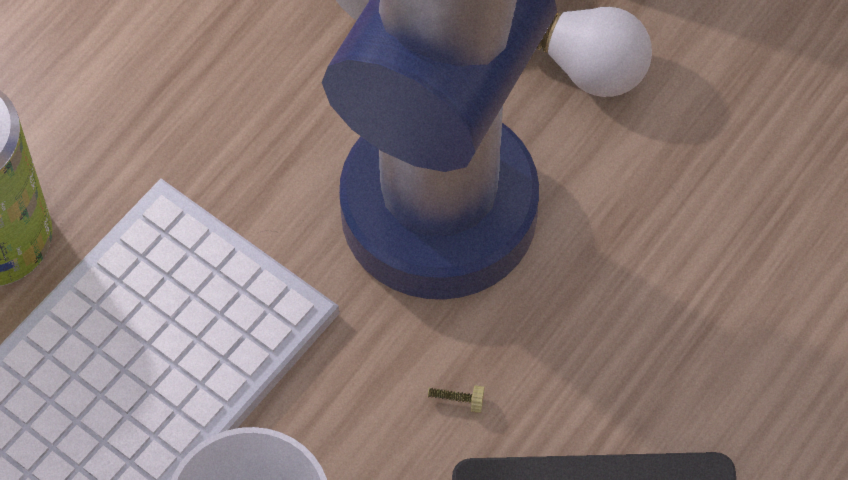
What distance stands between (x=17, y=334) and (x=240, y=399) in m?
0.129

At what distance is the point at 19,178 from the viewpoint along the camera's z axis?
1.167 metres

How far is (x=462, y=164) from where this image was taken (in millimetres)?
1096

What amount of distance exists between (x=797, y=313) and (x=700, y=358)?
0.062 metres

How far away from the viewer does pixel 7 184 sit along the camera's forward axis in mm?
1158

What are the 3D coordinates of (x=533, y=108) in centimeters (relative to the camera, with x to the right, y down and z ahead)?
(6.4, -7.6, 129.5)

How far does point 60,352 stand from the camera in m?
1.204

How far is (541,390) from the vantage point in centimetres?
121.2

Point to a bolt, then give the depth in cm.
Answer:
[460, 397], 120.0 cm

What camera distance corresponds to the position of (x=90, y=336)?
3.966 ft

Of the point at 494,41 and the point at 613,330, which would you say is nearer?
the point at 494,41

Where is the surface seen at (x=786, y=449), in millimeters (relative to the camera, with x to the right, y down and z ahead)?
(195, 113, 1196)

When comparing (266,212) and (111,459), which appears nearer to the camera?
(111,459)

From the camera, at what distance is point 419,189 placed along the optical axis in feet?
3.852

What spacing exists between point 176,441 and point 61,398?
0.068 meters

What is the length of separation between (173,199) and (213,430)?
14.3cm

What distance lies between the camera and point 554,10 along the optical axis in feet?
3.651
